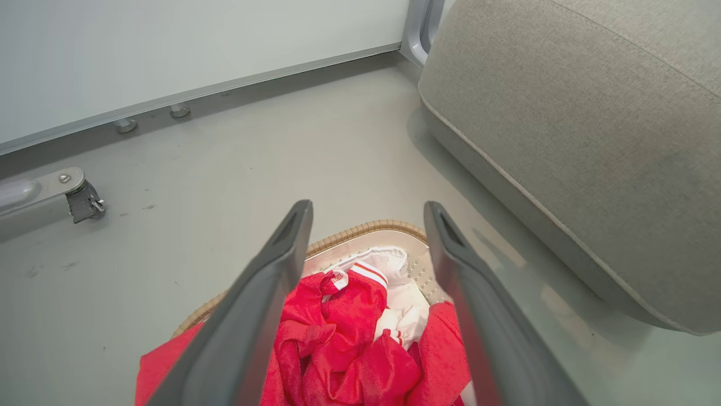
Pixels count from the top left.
1. how far away is the point at <543, 211> from the camera in this shot
(Unit: cm)
39.9 cm
2. how far away is the white liner at pixel <397, 265> from the camera in this shot
(Unit: cm)
33.9 cm
3. Can you tell how far the point at <644, 163> is from the camera (cm)?
28.1 cm
4. What is the distance between the camera and the point at <163, 99> (cm)?
49.1 cm
5. Where along the depth axis is the point at <106, 339>, counting from the camera (cm)?
34.1 cm
6. Need depth of the point at <81, 338> from the camera. (Unit: cm)
33.6 cm
7. Compute the depth of the point at <145, 287> in camera coordinates. (Unit: cm)
38.3 cm
